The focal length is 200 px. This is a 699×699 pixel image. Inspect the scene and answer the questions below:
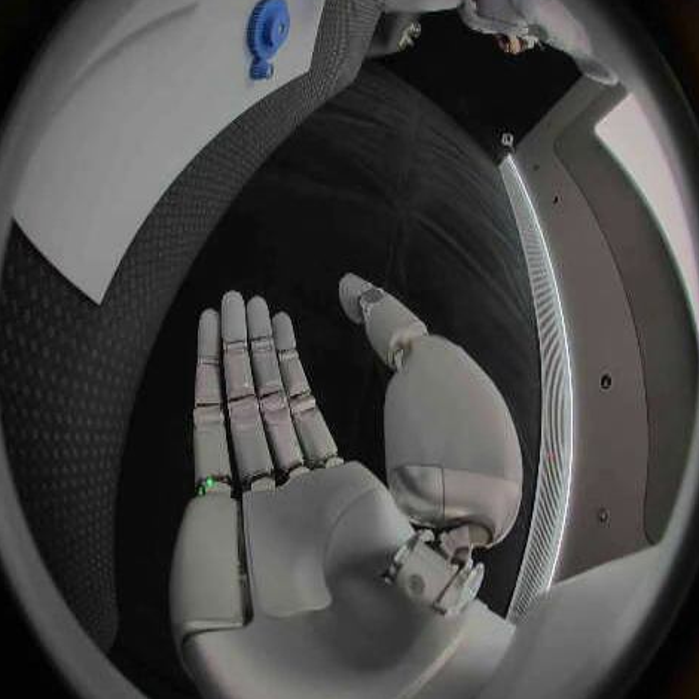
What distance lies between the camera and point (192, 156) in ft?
0.39

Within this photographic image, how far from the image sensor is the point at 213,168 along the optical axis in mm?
156

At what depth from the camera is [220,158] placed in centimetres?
15.8

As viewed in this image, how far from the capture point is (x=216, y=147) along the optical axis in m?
0.14

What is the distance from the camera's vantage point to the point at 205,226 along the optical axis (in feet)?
0.64

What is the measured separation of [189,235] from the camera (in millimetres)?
170

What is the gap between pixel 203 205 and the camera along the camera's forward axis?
170mm

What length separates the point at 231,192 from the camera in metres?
0.21

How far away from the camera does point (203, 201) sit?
16.7 centimetres
